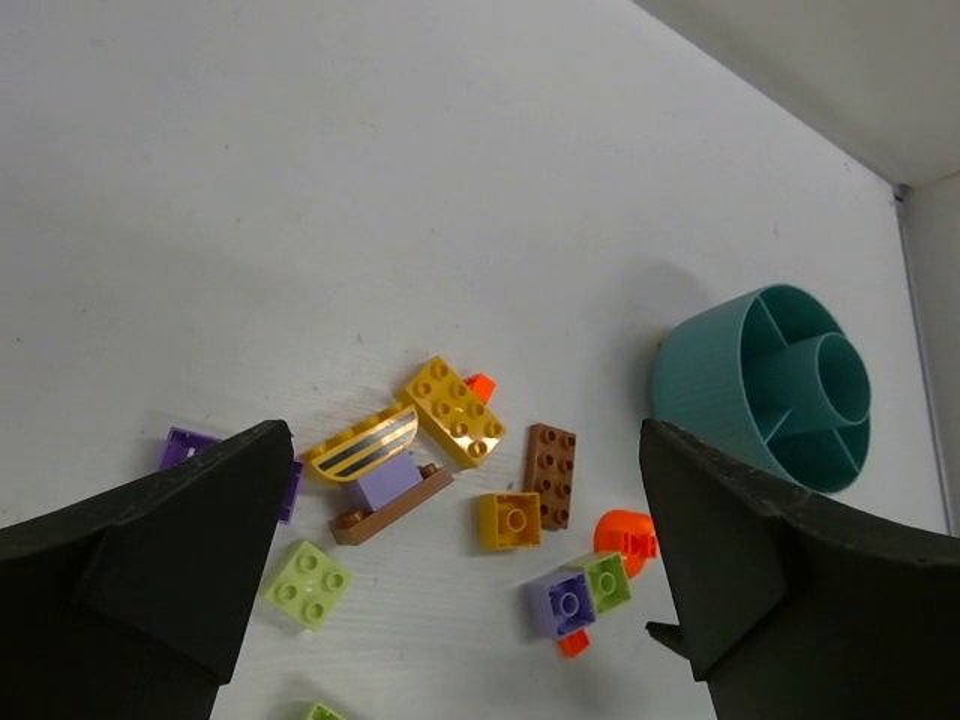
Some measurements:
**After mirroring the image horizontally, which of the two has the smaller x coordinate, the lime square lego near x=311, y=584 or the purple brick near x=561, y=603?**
The purple brick.

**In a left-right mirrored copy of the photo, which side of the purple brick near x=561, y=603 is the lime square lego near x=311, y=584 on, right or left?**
Right.

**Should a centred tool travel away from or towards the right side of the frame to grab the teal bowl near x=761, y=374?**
Towards.

